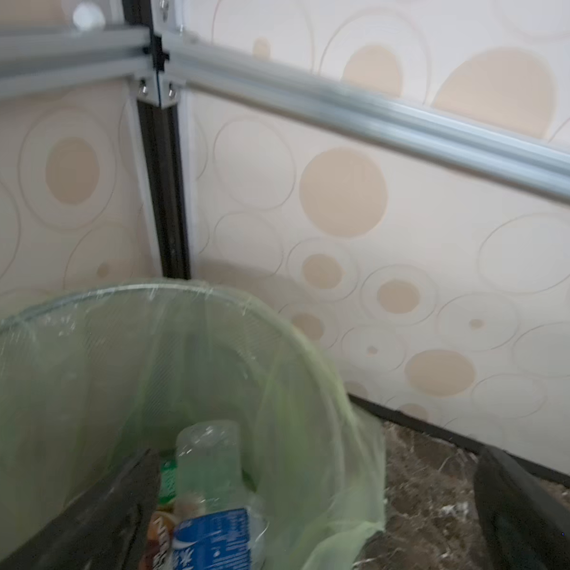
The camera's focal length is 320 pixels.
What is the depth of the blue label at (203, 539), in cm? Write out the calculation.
True size ≈ 6.9 cm
Edges: (173, 539), (249, 539)
Size in pixels = 249 − 173 = 76 px
Distance = focal length × true size / size in pixels = 320 × 6.9 / 76 = 29.1 cm
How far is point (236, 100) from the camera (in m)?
0.343
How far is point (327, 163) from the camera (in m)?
0.360
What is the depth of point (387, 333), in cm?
49.1
